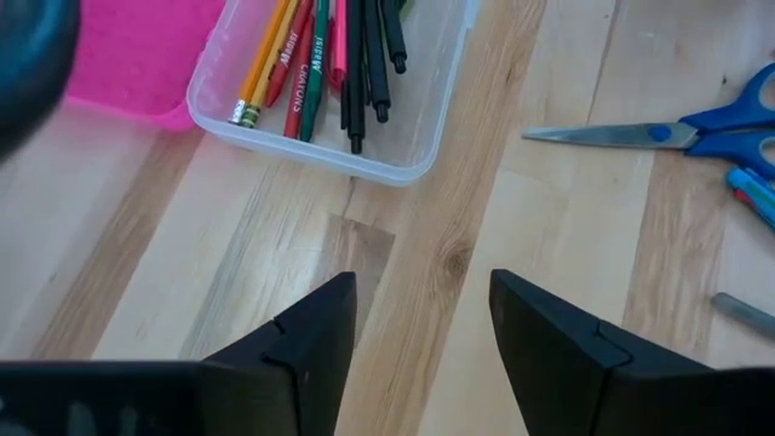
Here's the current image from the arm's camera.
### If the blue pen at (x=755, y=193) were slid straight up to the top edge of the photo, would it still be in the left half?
No

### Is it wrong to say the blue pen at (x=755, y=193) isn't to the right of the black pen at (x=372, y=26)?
Yes

